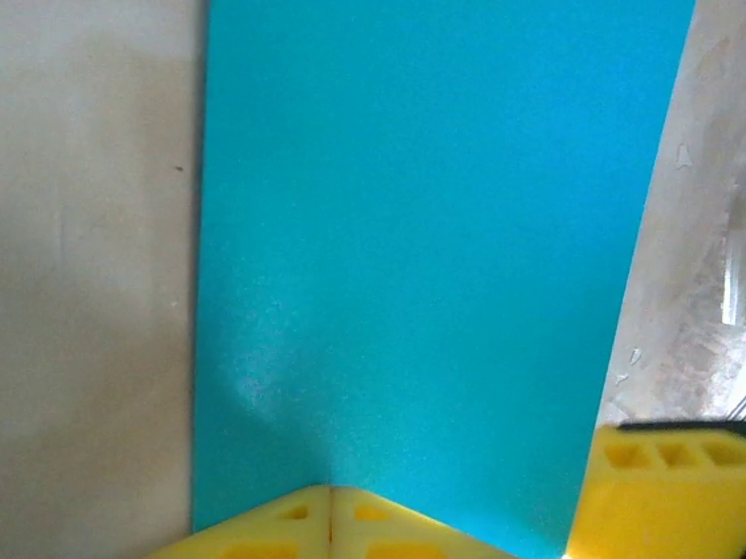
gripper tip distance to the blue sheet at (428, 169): 6 centimetres
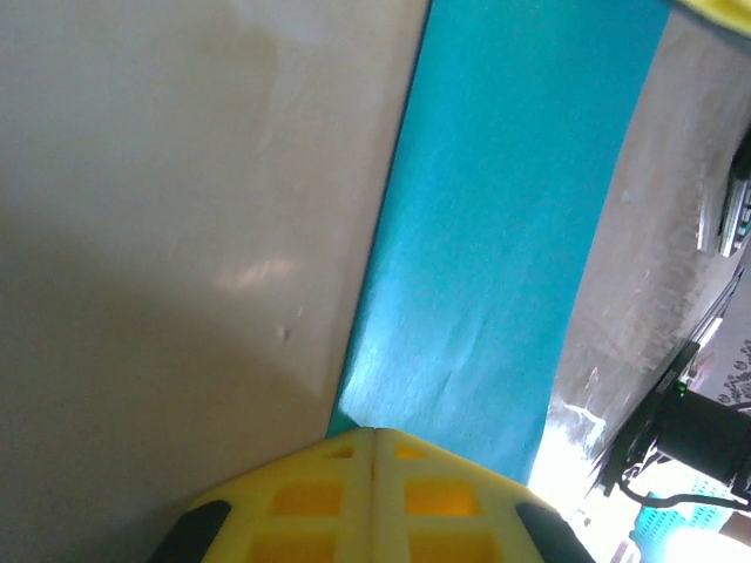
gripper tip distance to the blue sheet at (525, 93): 8 centimetres
